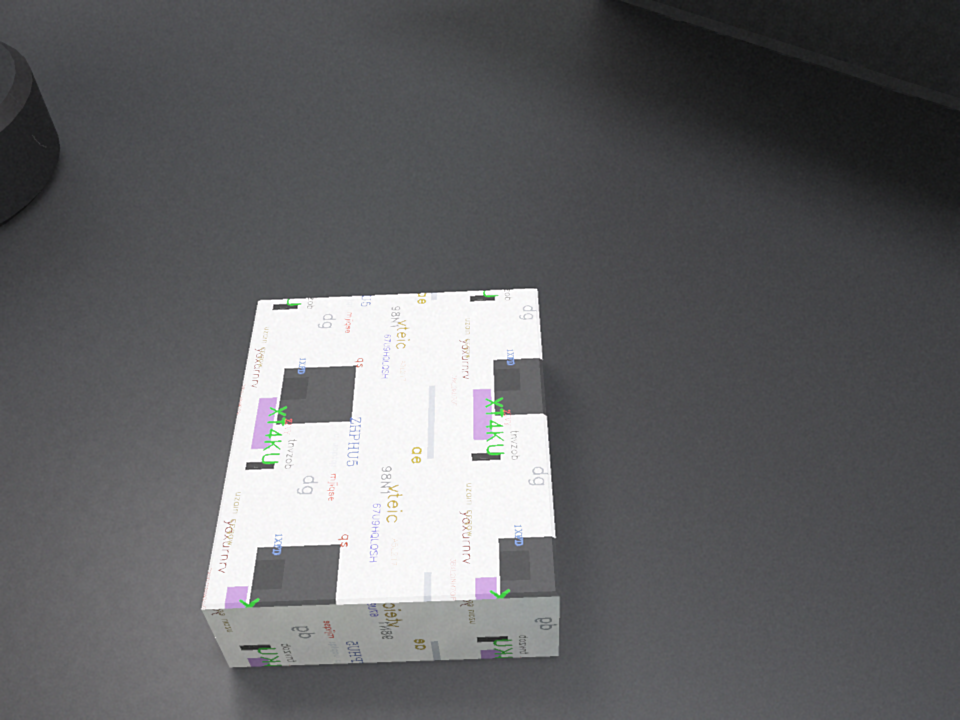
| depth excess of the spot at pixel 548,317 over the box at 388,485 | 72 millimetres. |
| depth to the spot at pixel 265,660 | 233 millimetres. |
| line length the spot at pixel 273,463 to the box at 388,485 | 28 millimetres. |
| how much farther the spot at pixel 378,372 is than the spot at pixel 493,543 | 35 millimetres. |
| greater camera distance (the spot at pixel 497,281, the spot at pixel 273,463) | The spot at pixel 497,281. |
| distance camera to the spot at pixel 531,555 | 220 millimetres. |
